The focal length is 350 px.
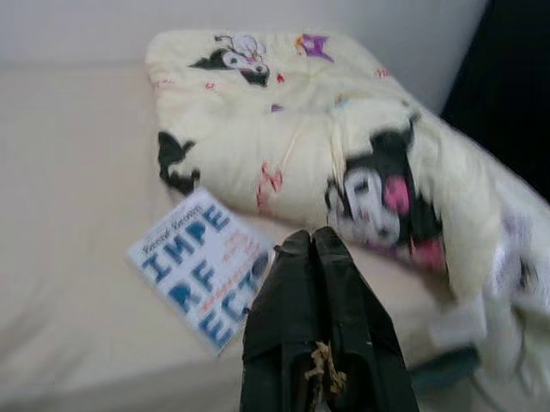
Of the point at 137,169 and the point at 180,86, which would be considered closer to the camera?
the point at 137,169

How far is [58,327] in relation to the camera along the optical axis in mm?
415

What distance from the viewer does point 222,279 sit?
0.451m

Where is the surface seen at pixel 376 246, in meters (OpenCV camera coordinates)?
(0.145, 0.064, 0.502)

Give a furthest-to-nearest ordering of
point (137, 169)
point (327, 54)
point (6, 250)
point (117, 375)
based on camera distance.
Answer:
point (327, 54)
point (137, 169)
point (6, 250)
point (117, 375)

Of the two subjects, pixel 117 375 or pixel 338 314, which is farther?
pixel 117 375

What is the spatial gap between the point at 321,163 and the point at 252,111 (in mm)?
278

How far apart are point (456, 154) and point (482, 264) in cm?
13.3

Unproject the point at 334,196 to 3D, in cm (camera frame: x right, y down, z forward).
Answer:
(8.1, -0.8, 48.2)

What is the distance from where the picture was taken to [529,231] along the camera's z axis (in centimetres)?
38.6

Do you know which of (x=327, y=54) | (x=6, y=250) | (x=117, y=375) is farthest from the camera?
(x=327, y=54)

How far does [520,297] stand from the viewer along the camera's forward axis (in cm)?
38.6

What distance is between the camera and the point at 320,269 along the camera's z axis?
0.270 ft

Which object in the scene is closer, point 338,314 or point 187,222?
point 338,314

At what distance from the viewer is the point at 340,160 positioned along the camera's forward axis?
0.490 m

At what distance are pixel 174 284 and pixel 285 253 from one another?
399 millimetres

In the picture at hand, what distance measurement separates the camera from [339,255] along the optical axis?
8.6 cm

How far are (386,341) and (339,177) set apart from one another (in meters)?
0.422

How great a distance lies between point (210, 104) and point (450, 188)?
18.99 inches

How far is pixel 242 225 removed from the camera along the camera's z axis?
50.0 centimetres

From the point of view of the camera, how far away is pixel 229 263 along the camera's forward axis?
0.464 m

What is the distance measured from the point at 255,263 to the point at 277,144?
18.0cm

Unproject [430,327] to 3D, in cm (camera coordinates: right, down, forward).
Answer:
(19.5, 15.8, 43.7)
